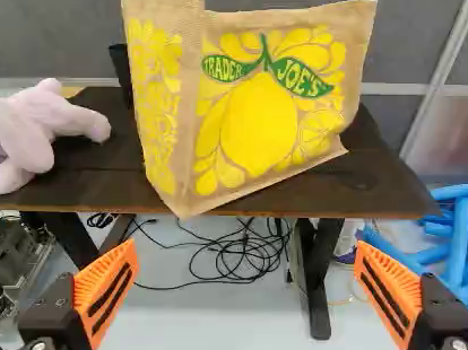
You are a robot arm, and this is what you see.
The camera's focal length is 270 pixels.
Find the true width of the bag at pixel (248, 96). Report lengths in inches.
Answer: Probably around 12.6 inches.
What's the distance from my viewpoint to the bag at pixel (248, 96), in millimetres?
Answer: It's about 493 millimetres away.
